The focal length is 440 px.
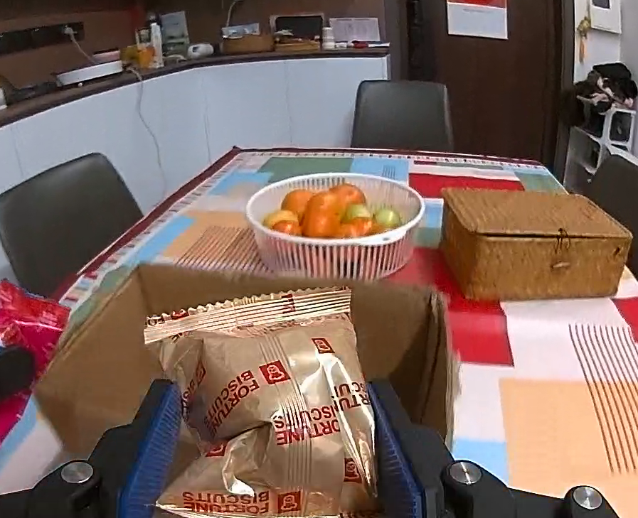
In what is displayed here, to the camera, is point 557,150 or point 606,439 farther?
point 557,150

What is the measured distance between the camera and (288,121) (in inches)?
76.36

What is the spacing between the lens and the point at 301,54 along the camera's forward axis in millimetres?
1793

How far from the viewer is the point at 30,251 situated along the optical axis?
29.34 inches

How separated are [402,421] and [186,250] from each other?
2.017 ft

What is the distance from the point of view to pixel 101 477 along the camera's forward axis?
6.8cm

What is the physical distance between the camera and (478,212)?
52.9 cm

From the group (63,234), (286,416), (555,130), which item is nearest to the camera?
(286,416)

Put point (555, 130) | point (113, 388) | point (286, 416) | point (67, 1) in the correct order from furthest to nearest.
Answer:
point (555, 130) → point (67, 1) → point (113, 388) → point (286, 416)

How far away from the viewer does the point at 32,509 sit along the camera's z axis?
0.177 feet

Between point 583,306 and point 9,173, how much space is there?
125.8 cm

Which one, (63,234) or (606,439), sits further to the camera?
(63,234)

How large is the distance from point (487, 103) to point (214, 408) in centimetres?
242.3

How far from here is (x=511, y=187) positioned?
87.5cm

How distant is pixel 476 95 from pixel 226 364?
7.880ft

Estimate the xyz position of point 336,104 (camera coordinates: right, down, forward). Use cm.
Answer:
(8.6, -68.6, 186.5)

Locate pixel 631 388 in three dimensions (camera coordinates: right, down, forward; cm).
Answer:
(33.6, 13.1, 36.3)

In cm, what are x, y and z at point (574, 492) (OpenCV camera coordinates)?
(5.1, 4.4, 6.6)

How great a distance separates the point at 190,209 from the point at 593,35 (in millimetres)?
2118

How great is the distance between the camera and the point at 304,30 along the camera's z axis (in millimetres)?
1930

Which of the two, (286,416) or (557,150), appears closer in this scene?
(286,416)

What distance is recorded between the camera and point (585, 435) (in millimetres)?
324

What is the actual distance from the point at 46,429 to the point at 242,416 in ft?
1.213
